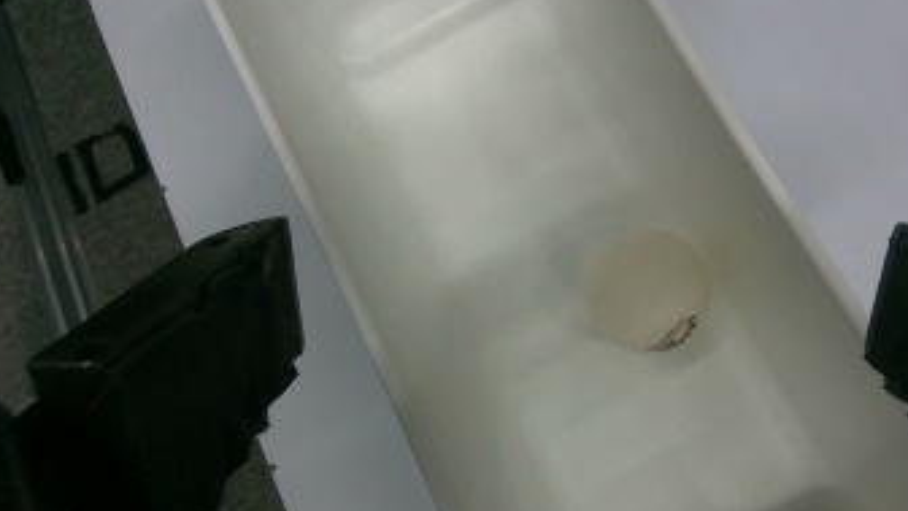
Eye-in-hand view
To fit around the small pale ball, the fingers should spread 43 mm.
